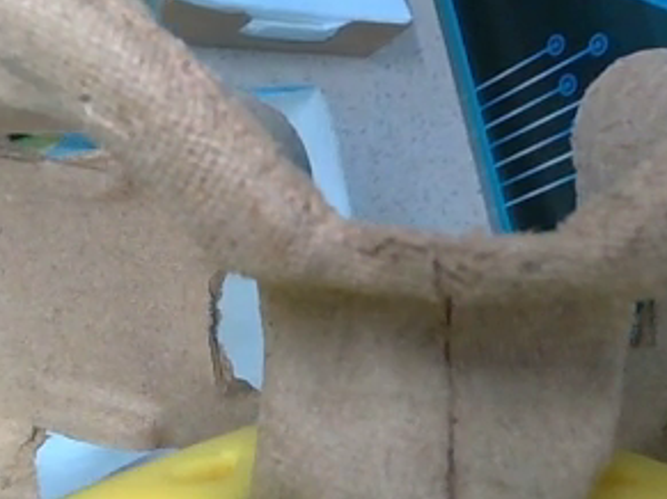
point (x=427, y=223)-point (x=503, y=319) closer to camera - point (x=503, y=319)
point (x=338, y=449)/point (x=21, y=401) farther from lens - point (x=21, y=401)
dist point (x=338, y=449) to point (x=503, y=319) - 0.015 m
point (x=567, y=278) distance from lens - 0.061 m
